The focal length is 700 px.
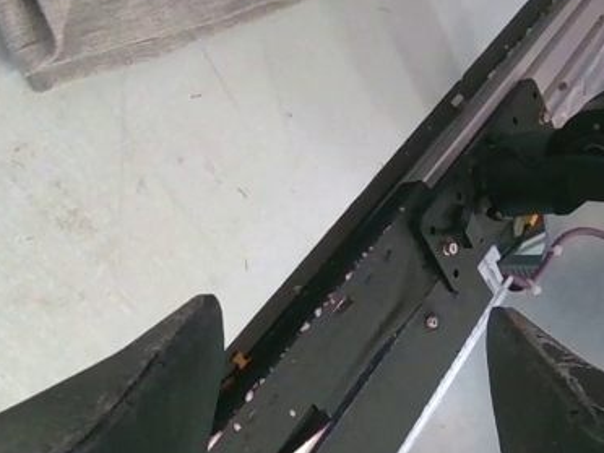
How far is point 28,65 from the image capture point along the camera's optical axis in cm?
32.2

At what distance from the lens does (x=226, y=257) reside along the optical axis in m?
0.386

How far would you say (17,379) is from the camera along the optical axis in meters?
0.314

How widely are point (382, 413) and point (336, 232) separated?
0.122m

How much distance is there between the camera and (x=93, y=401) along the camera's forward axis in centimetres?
9.2

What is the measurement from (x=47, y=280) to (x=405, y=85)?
0.909 feet

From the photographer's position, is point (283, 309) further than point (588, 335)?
No

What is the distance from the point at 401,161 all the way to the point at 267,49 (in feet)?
0.430

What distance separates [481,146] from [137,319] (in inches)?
11.74

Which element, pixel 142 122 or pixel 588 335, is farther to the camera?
pixel 588 335

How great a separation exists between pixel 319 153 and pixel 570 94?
32.1 centimetres

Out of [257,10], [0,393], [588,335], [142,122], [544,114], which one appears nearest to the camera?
[0,393]

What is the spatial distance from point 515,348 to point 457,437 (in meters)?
0.417

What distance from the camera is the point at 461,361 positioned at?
51.1 cm

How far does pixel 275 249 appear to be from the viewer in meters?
0.408

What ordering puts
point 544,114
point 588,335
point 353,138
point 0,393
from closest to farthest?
point 0,393, point 353,138, point 544,114, point 588,335

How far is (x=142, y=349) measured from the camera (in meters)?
0.114

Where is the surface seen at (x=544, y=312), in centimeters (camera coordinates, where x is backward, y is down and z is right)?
(-59.2, 7.5, 21.2)

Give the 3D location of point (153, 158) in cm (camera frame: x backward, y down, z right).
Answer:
(-36.0, -3.4, -7.4)

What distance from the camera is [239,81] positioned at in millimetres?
396

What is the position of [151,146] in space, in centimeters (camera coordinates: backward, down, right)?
(-35.9, -4.0, -7.5)

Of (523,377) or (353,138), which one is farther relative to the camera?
(353,138)

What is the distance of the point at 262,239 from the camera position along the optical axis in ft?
1.320
